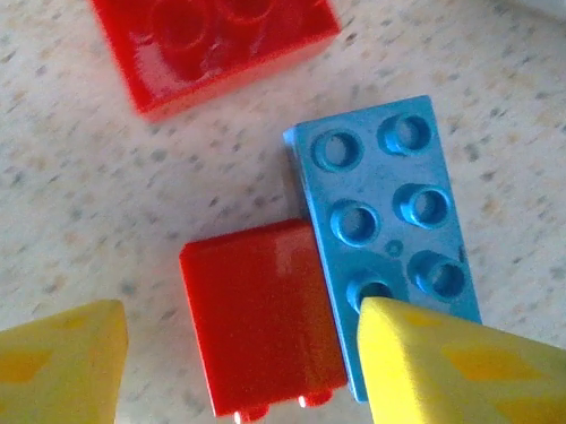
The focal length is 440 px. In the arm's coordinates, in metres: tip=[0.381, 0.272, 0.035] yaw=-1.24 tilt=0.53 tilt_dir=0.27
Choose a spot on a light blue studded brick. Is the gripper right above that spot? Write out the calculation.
Light blue studded brick: pixel (370, 166)
Spot straight below the gripper: (240, 312)
Error right in the image ≈ 0.029 m
Error up in the image ≈ 0.033 m
Image right, in the arm's axes = (cos(yaw), sin(yaw)) = (cos(-1.24), sin(-1.24)) = (0.325, -0.946)
Image up, in the arm's axes = (-sin(yaw), cos(yaw)) = (0.946, 0.325)
Move = error right · image right + error up · image up = 0.029 · (0.325, -0.946) + 0.033 · (0.946, 0.325) = (0.041, -0.017) m
Target = tip + move = (0.381, 0.272) + (0.041, -0.017) = (0.422, 0.255) m
Distance to move = √(0.041² + (-0.017)²) = 0.044 m
Lined up (within 0.02 m)? 0.044 ≥ 0.02, so no
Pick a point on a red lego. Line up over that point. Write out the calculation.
Red lego: pixel (208, 14)
Spot straight below the gripper: (240, 312)
Error right in the image ≈ -0.006 m
Error up in the image ≈ 0.066 m
Image right, in the arm's axes = (cos(yaw), sin(yaw)) = (cos(-1.24), sin(-1.24)) = (0.325, -0.946)
Image up, in the arm's axes = (-sin(yaw), cos(yaw)) = (0.946, 0.325)
Move = error right · image right + error up · image up = -0.006 · (0.325, -0.946) + 0.066 · (0.946, 0.325) = (0.060, 0.027) m
Target = tip + move = (0.381, 0.272) + (0.060, 0.027) = (0.441, 0.299) m
Distance to move = √(0.060² + 0.027²) = 0.066 m
Lined up to begin with (within 0.02 m)? 0.066 ≥ 0.02, so no
